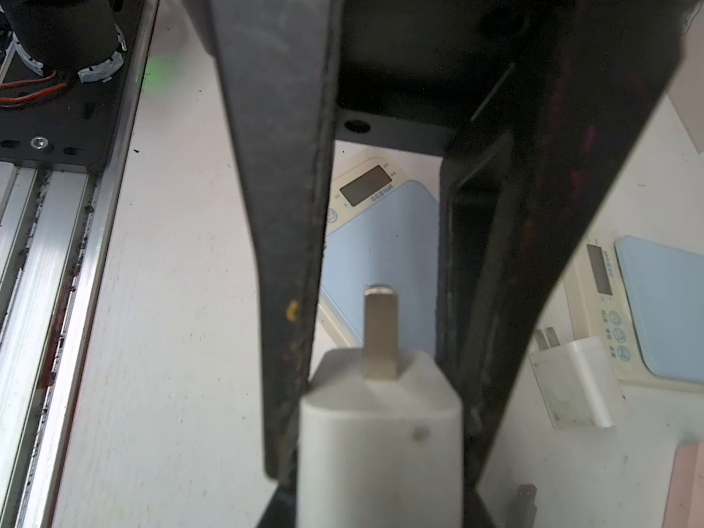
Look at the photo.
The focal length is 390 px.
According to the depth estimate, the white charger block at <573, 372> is 0.283 m from the camera.
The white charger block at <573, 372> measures 0.055 m across.
